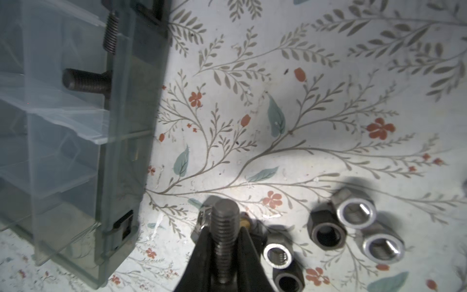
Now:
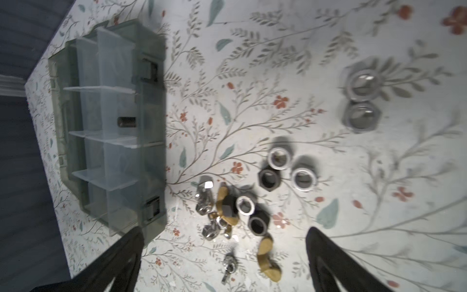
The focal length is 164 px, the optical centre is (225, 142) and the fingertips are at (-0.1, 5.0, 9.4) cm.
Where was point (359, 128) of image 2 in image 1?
out of view
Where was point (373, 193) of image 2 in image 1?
[459, 278]
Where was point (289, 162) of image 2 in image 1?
[369, 221]
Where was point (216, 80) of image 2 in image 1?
[275, 57]
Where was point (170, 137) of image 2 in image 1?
[165, 125]
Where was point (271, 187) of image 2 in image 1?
[332, 246]
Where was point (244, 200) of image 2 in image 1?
[278, 249]
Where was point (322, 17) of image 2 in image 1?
out of view
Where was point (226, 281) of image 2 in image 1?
out of view
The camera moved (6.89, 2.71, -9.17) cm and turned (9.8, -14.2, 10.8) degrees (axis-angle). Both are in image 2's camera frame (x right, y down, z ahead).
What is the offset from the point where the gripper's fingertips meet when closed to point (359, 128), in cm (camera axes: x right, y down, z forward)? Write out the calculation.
Match in image 1: out of view, so can't triangulate
Depth: about 14.4 cm
Right of the camera = (x - centre x) * depth / focal length = (359 - 225) * 14.4 / 164 = 11.8 cm
Down from the camera = (y - centre y) * depth / focal length = (128 - 142) * 14.4 / 164 = -1.2 cm
Offset = (right, down, depth) - fingertips = (11.8, -1.2, 14.4) - (-0.1, 5.0, 9.4) = (11.9, -6.2, 5.0) cm
Between the fingers? no
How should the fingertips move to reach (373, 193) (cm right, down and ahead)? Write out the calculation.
Match in image 1: (459, 278)
Lens distortion: small, but non-square pixels can throw off triangulation
Depth: about 14.7 cm
Right of the camera: about 13.4 cm
Down from the camera: about 4.3 cm
Offset = (right, down, depth) - fingertips = (13.4, 4.3, 14.7) - (-0.1, 5.0, 9.4) = (13.5, -0.7, 5.3) cm
Between the fingers? no
